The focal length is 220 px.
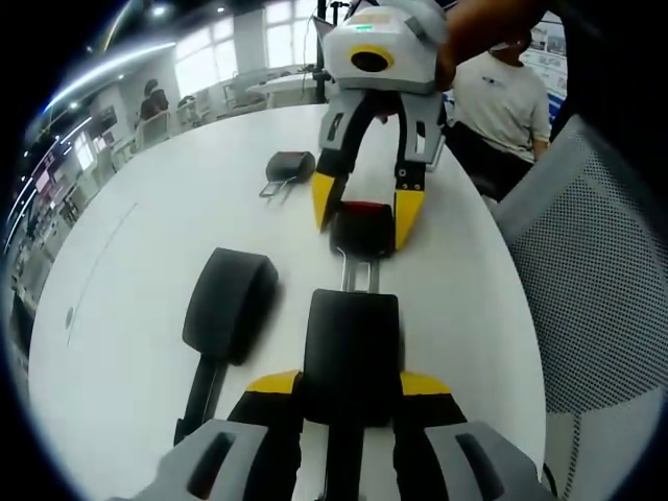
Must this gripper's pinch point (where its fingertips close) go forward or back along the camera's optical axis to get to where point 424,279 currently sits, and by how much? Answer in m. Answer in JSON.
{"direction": "forward", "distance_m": 0.045}

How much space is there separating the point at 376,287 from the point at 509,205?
196 millimetres

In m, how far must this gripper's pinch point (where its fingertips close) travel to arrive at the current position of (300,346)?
0.035

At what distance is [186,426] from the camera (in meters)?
0.080

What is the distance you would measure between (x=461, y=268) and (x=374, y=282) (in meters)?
0.078

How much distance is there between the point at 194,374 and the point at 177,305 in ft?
0.197

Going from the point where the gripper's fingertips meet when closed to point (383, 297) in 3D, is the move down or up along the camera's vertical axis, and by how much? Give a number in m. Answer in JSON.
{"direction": "up", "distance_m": 0.043}

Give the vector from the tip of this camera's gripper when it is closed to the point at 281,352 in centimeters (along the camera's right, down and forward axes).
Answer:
(-4.2, -0.7, 1.0)

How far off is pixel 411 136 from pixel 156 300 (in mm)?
251

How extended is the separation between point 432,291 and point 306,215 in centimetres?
12.8

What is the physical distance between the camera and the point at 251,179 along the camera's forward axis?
9.45 inches

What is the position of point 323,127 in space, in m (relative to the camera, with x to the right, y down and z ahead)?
(-0.018, -0.121, 0.163)

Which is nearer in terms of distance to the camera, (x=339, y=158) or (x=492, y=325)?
(x=492, y=325)

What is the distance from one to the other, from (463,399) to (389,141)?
36.1 cm

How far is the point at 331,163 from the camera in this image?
0.169 m

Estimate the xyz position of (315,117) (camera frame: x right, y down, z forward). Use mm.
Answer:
(-61, -329, 399)

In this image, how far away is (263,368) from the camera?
0.119 m

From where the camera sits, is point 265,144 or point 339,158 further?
point 265,144

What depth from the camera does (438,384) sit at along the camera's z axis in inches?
3.38

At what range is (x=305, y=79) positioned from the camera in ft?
3.920

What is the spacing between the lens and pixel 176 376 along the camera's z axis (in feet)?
0.351

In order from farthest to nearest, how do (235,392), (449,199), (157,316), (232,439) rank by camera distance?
(449,199), (157,316), (235,392), (232,439)

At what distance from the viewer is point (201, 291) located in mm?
121

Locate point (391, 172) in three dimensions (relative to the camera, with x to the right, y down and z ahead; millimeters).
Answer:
(60, -118, 251)

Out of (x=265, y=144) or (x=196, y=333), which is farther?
(x=265, y=144)

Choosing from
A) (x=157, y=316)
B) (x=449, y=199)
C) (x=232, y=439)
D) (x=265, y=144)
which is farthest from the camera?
(x=265, y=144)

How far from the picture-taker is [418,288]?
15.5 cm
